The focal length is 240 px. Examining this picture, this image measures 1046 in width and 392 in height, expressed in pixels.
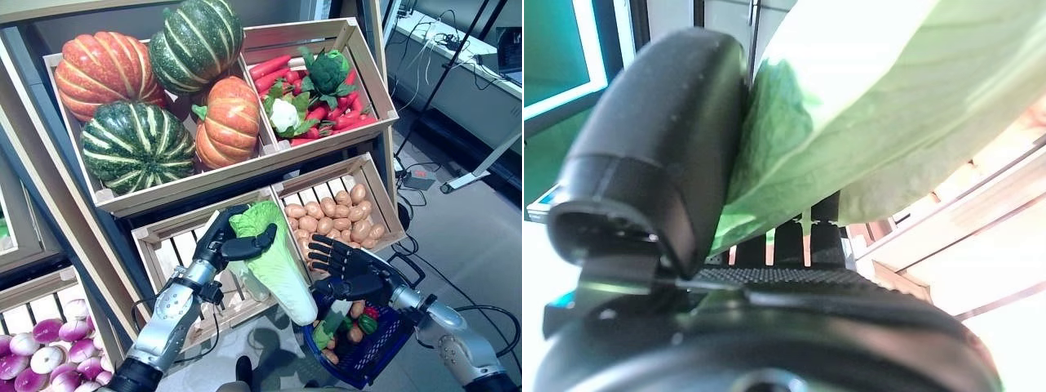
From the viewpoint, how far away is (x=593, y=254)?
0.176ft

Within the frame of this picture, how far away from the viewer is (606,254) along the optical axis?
0.176ft
